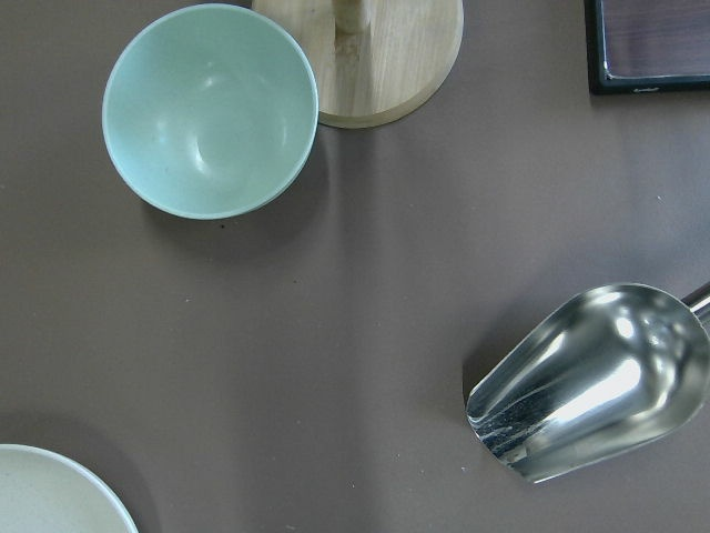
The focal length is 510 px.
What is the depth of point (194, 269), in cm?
36.5
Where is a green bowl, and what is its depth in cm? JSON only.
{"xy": [211, 117], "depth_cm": 35.9}
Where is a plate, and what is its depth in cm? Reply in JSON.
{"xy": [52, 494], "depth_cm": 35.3}
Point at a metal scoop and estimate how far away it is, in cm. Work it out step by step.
Pixel: (610, 374)
Endpoints: (570, 301), (625, 449)
Apparent size = sqrt((625 - 570)^2 + (449 - 301)^2) = 158 px
True size: about 9.8 cm
Depth = focal length * true size / apparent size = 510 * 9.8 / 158 = 31.6 cm
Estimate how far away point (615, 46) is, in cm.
34.7
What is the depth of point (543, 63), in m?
0.357
